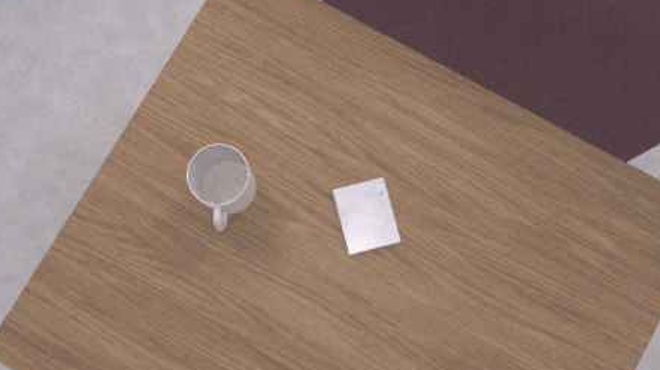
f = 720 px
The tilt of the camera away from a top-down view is 11°.
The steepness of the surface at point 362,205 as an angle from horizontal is 0°.
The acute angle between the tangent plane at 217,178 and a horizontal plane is 1°.
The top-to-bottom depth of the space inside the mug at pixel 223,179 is 9 centimetres.
